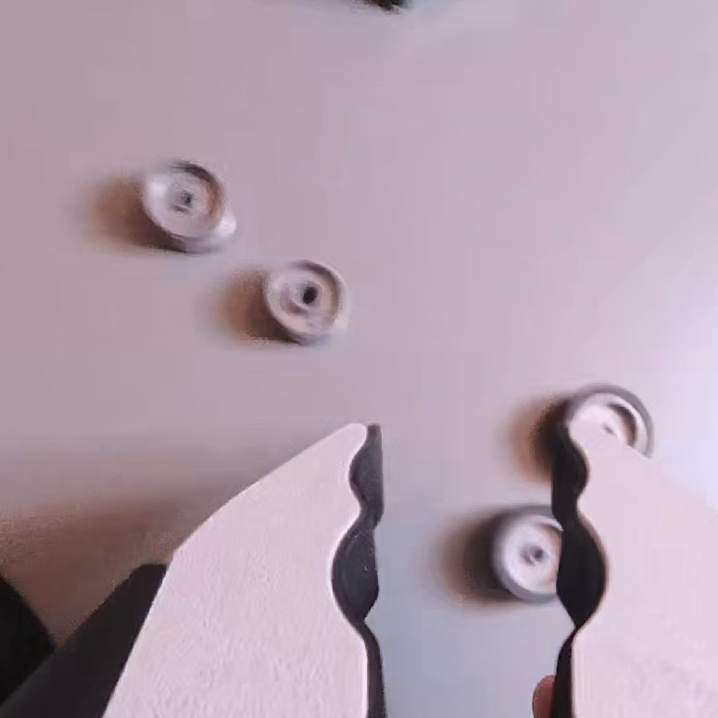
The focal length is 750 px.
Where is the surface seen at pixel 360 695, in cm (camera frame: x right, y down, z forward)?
(0.0, 3.4, 7.2)

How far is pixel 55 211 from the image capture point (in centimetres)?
19.1

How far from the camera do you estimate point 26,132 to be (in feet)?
0.641

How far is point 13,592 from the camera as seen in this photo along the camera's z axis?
0.554 ft

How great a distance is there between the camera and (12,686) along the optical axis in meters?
0.154

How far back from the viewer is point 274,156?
0.197 meters

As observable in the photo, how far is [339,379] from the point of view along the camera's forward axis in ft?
0.608

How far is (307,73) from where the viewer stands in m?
0.202

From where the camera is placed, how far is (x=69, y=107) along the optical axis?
19.7 centimetres

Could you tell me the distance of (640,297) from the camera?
19.3cm
